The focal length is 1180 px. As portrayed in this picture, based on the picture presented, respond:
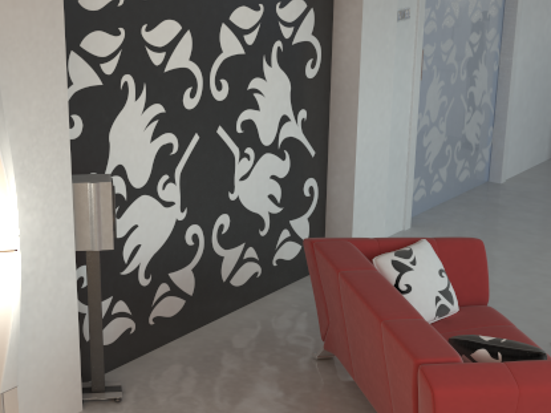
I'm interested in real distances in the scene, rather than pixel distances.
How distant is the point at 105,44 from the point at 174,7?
0.51 m

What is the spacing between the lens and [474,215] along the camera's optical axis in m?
8.68

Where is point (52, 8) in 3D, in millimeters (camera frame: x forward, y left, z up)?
(4964, 931, 821)

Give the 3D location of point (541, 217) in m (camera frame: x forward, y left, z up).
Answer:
(8.67, -1.93, -0.08)

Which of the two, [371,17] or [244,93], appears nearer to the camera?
[244,93]

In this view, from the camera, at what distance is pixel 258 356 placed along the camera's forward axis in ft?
20.4

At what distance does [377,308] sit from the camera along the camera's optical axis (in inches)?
194

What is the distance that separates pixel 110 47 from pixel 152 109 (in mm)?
444

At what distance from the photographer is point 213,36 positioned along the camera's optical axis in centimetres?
620

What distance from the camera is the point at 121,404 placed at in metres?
5.64

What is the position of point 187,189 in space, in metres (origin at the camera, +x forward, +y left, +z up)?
(6.26, 0.47, 0.09)

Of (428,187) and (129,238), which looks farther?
(428,187)

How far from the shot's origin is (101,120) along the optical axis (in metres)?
5.62

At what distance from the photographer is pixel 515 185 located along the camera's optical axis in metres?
9.47

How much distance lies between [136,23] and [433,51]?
322 centimetres

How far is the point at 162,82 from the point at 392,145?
2452 millimetres

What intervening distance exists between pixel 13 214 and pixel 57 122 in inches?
26.2

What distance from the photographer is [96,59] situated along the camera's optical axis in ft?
18.1

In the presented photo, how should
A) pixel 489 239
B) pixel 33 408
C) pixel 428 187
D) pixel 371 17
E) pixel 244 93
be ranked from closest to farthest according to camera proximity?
pixel 33 408 → pixel 244 93 → pixel 371 17 → pixel 489 239 → pixel 428 187

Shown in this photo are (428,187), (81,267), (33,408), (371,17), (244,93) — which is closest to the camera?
(33,408)

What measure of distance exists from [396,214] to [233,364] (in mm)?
2468

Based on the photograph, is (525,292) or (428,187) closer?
(525,292)

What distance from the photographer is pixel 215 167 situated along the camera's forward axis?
6422mm
